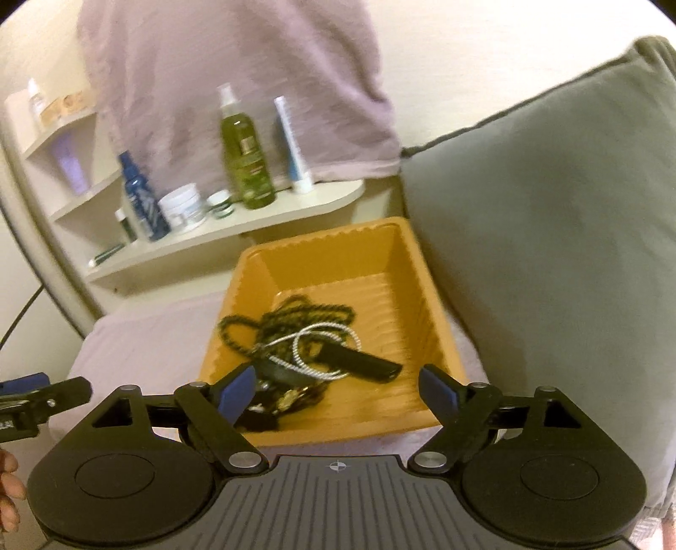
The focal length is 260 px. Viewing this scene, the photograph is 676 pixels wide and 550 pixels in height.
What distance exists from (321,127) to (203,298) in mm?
292

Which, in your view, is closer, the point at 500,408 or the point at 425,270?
the point at 500,408

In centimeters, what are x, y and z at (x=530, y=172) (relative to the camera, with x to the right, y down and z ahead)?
(14.4, -7.8, 15.3)

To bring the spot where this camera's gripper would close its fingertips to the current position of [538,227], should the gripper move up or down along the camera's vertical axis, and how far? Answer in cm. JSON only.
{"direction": "up", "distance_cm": 7.4}

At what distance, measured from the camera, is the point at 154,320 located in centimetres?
38.6

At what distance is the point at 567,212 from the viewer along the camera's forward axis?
12.8 centimetres

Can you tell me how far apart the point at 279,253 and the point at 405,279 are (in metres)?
0.154

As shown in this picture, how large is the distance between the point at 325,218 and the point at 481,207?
9.38 inches

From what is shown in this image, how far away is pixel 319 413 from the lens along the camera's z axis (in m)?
0.229

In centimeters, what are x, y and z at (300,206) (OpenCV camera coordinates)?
(-3.6, -9.3, 33.8)

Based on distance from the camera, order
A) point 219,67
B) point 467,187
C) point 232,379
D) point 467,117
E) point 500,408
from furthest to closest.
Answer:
point 467,117, point 219,67, point 467,187, point 232,379, point 500,408

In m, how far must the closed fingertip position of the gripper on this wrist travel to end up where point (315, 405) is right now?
0.130

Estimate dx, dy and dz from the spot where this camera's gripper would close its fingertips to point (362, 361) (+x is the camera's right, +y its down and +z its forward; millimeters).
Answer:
(28, 34, 112)

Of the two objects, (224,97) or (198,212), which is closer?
(224,97)

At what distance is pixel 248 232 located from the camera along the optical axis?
356mm

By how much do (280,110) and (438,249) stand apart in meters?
0.249

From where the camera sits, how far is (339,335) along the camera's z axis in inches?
11.02

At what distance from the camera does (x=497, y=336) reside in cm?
20.3

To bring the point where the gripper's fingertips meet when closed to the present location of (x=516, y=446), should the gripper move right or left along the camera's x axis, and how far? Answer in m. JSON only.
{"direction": "right", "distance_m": 0.046}

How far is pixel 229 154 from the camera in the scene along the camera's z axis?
0.322 meters

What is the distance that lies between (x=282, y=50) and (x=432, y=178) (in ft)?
0.785

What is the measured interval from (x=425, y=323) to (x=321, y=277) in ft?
0.542

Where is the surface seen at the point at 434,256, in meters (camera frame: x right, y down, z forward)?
(0.112, -0.027, 0.286)

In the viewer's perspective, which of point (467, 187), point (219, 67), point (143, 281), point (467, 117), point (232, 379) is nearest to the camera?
point (232, 379)

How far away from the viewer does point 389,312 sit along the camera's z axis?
11.71 inches

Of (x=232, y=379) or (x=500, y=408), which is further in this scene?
(x=232, y=379)

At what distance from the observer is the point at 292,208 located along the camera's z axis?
13.33 inches
